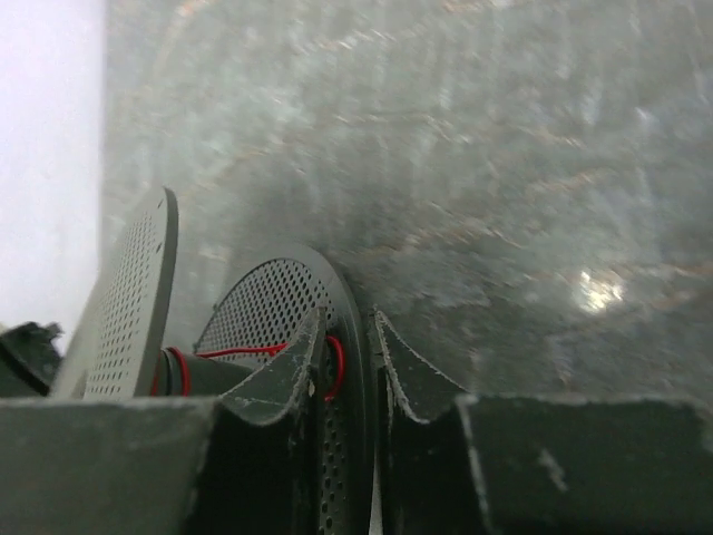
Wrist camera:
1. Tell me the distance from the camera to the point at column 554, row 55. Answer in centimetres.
11.8 cm.
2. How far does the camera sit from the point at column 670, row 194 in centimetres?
9.9 cm.
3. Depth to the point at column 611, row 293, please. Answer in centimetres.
10.9 cm.
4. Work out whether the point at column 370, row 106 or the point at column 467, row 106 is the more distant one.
The point at column 370, row 106.
